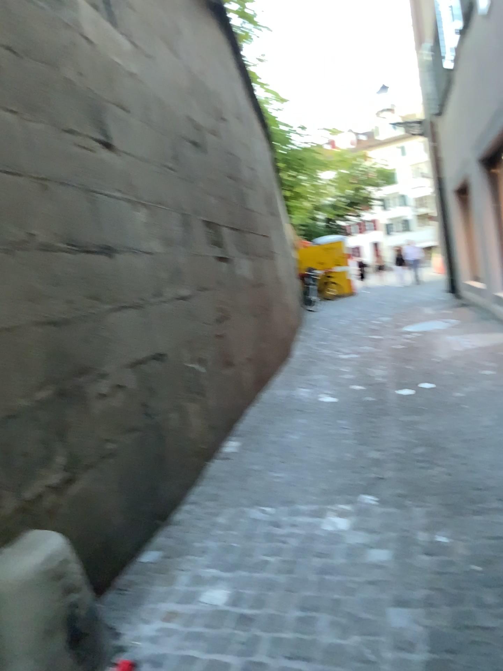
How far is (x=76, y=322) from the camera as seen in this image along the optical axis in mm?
2480

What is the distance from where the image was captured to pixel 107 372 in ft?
8.42

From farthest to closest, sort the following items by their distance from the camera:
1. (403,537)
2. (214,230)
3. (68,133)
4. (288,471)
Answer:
(214,230) → (288,471) → (68,133) → (403,537)

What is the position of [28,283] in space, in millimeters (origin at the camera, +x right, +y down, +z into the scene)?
(-930, -189, 2328)

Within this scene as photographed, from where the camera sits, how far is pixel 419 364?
16.2ft

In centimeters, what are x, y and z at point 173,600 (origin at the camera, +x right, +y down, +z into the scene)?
(-30, 107, 218)

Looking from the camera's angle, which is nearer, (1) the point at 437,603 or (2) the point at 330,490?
(1) the point at 437,603

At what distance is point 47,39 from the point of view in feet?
8.37

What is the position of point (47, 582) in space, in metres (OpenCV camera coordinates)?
(-0.66, 0.82, 1.79)

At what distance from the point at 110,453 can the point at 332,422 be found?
6.36 ft

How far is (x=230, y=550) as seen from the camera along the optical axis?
8.17 ft

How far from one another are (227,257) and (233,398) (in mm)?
1099

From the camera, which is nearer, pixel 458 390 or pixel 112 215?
pixel 112 215

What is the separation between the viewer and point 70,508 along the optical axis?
2344 millimetres

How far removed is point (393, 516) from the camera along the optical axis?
8.40 feet

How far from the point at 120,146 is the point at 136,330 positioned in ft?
3.33

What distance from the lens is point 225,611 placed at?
2.06 metres

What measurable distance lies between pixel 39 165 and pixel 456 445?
8.79 ft

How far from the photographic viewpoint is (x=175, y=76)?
415 centimetres

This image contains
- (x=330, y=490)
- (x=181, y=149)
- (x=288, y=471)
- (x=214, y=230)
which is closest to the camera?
(x=330, y=490)

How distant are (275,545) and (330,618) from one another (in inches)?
22.5

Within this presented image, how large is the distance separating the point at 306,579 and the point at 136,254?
69.0 inches
